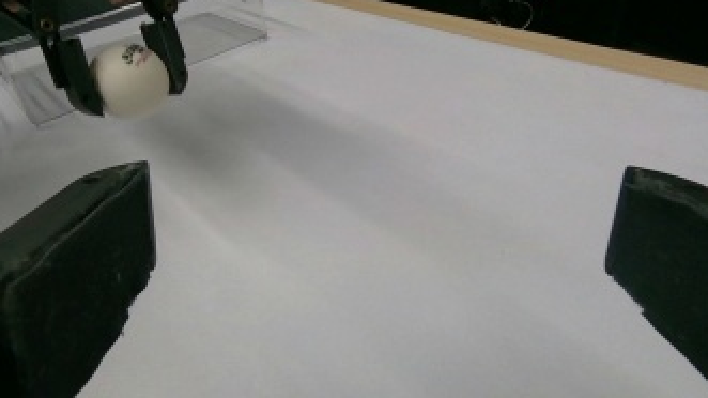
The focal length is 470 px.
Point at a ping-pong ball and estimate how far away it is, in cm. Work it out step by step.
Position in the image: (127, 67)
Opposite edges: (120, 46), (143, 115)
Apparent size = √((143 − 120)² + (115 − 46)²) = 73 px
Physical size ≈ 3.6 cm
Depth = focal length × physical size / apparent size = 470 × 3.6 / 73 = 23.2 cm
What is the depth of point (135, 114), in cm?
23.9
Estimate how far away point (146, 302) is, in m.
0.233
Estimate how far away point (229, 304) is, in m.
0.227
